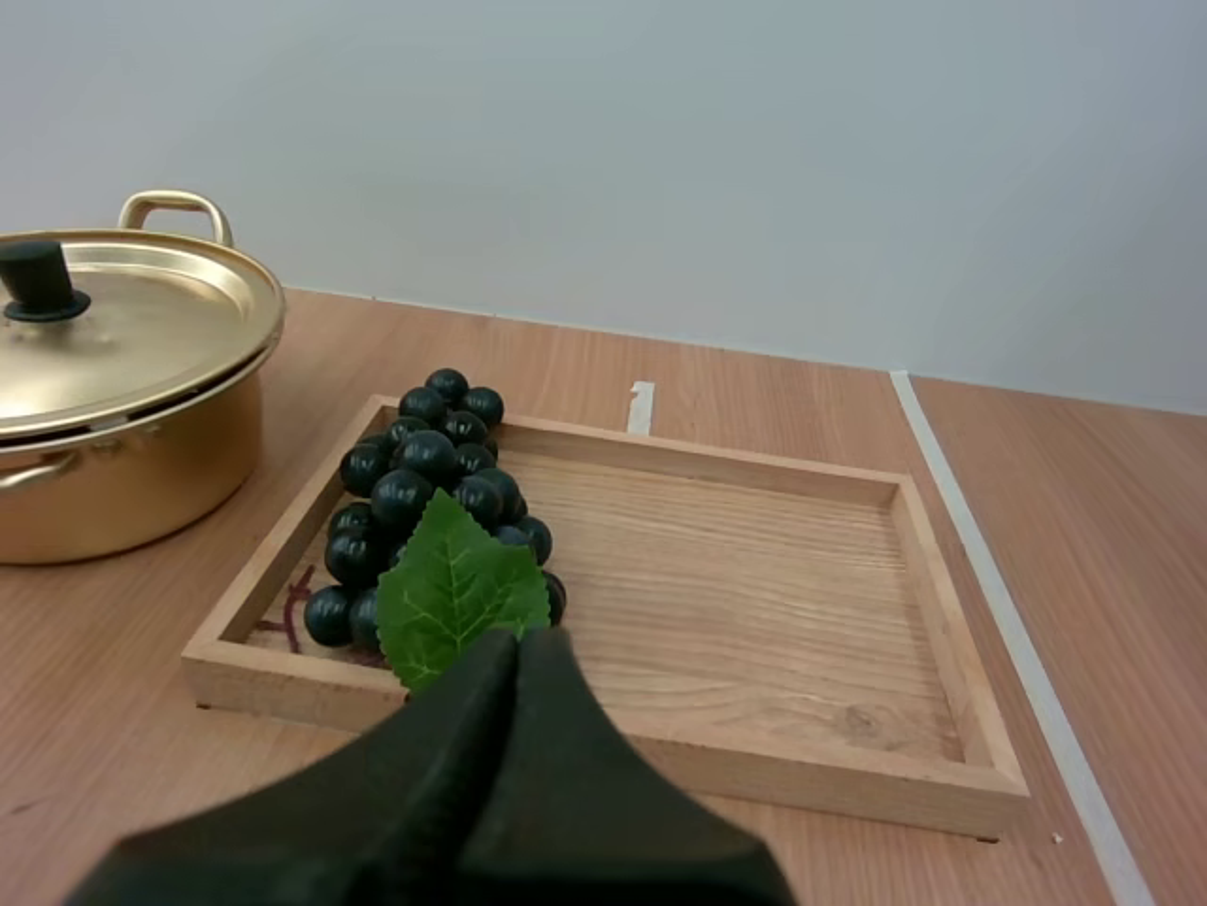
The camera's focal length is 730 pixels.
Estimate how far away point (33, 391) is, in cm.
24.3
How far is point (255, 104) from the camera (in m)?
0.424
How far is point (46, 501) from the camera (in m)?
0.249
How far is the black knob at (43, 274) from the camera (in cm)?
26.1
